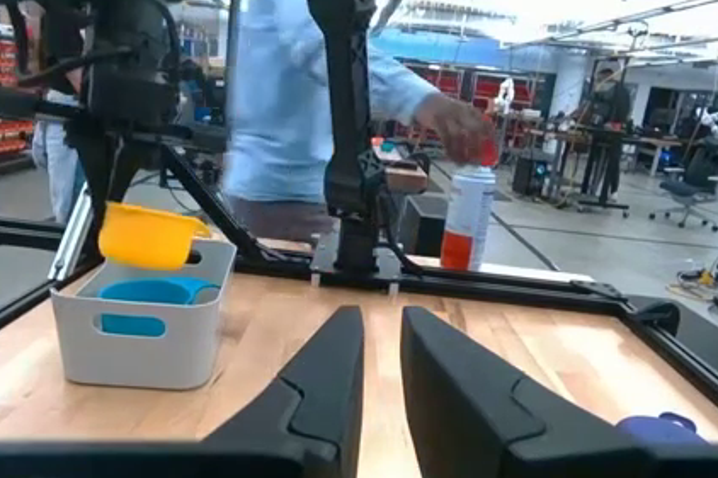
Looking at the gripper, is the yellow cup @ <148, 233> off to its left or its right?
Going by the photo, left.
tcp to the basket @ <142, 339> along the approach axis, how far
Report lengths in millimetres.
283 millimetres.
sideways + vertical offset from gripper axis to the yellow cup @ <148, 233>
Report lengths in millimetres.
It's 158 millimetres to the left and 92 millimetres down in the gripper's frame.
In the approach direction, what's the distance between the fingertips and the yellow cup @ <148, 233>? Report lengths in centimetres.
About 32.2 centimetres.
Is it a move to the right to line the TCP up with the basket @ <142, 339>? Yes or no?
No
